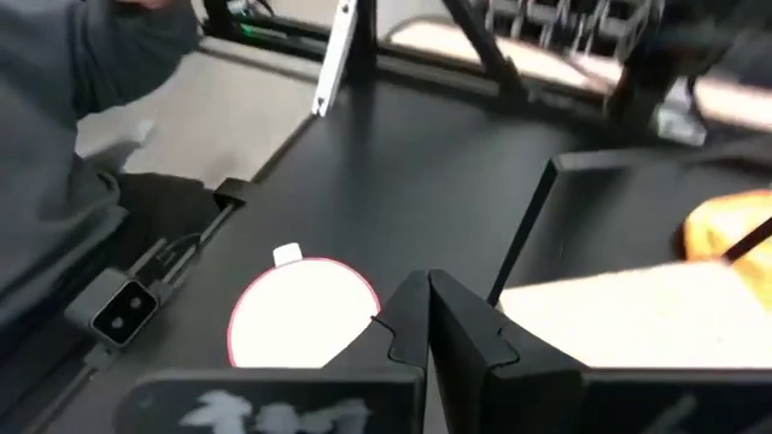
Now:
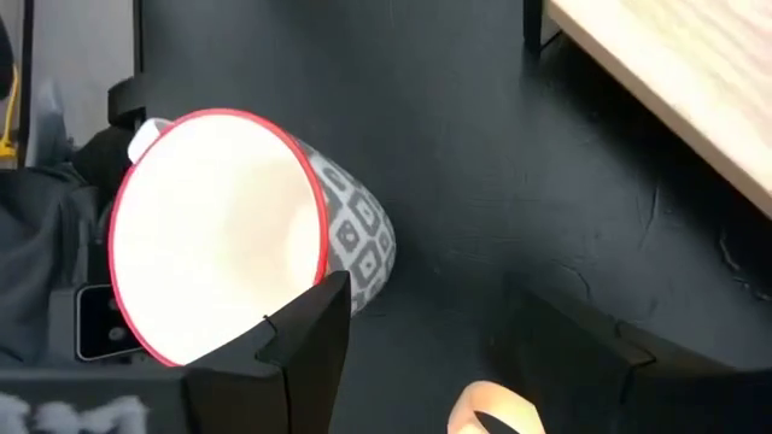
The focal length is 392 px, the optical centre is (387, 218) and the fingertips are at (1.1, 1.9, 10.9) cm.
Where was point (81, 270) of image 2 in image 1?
[137, 266]
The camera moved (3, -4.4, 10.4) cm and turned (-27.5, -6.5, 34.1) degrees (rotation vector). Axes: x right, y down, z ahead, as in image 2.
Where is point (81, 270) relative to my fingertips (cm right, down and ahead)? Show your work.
In image 1: (137, 266)
Lens distortion: small
With the camera's turn undone = (137, 266) rotated by (27.5, 6.5, -34.1) degrees = (210, 200)
Parallax in x = 210 - 81 = 129 px
Pixels from centre = 210 - 387 = -177 px
Depth = (focal length * move right - pixels from centre * move ahead) / parallax = (392 * 3 - (-177) * 10.4) / 129 = (1176 - (-1840.8)) / 129 = 3016.8 / 129 = 23.4 cm
Right of the camera ~ -18.5 cm
Down from the camera ~ 3.1 cm
From the fingertips = (right, down, depth) - fingertips = (-18.5, 3.1, 23.4) - (1.1, 1.9, 10.9) = (-19.6, 1.2, 12.5) cm
Between the fingers? no
